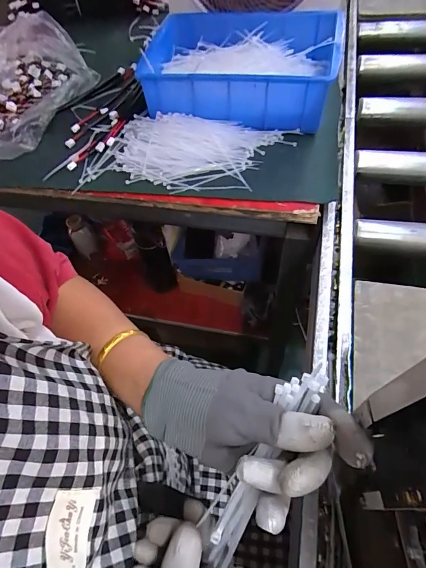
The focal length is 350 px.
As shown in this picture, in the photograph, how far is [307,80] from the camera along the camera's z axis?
48.4 centimetres

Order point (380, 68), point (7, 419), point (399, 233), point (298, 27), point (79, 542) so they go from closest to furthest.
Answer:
point (7, 419) < point (79, 542) < point (399, 233) < point (298, 27) < point (380, 68)

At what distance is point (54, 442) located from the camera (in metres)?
0.210

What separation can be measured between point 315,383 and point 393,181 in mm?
478

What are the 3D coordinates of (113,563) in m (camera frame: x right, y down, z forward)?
(-0.072, 0.203, 0.248)

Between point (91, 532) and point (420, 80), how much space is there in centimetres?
91.7

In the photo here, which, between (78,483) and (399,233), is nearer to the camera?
(78,483)

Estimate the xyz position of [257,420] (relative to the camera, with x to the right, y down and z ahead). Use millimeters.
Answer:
(29, 91, 233)

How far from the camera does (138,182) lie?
1.748 feet

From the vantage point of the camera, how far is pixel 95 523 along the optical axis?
0.230 meters

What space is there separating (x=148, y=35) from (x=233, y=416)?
32.71 inches

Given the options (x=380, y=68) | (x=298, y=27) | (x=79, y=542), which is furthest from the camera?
(x=380, y=68)

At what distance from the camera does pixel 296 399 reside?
0.245 m

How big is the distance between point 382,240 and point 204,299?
0.469 meters

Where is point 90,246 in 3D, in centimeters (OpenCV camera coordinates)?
(-31.1, -9.5, 88.6)

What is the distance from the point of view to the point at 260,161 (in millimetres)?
536

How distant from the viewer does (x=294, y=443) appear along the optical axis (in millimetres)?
226

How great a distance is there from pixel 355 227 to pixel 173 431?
38.5 centimetres

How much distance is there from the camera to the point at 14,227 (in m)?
0.308

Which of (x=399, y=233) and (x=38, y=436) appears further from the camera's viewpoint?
(x=399, y=233)

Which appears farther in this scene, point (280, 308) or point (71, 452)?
point (280, 308)

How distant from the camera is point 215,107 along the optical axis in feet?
1.787

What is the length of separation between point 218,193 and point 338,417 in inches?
14.31
